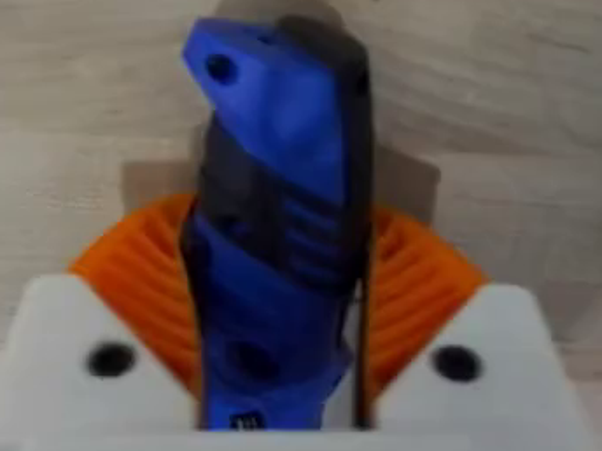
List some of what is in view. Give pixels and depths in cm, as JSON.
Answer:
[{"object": "blue screwdriver", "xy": [266, 97], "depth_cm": 15.7}]

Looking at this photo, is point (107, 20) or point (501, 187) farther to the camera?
point (501, 187)

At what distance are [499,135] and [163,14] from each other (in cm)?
10.1

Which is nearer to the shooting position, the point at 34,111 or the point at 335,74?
the point at 335,74

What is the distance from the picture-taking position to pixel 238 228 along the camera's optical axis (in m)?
0.166

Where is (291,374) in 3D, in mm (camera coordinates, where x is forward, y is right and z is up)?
(179, -3, -41)

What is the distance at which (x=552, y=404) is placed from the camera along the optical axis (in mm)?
109

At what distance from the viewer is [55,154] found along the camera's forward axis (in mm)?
189

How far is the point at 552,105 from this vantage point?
0.602 ft

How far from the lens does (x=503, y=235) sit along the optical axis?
209 mm

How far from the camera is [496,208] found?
0.667ft

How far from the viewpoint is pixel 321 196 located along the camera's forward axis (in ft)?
0.534

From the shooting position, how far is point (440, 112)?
184 millimetres

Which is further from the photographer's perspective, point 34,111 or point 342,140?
point 34,111

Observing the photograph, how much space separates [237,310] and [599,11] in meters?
0.123

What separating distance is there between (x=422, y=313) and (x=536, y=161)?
0.084 metres

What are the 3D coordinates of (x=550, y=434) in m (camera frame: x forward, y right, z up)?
(0.103, 0.038, -0.032)
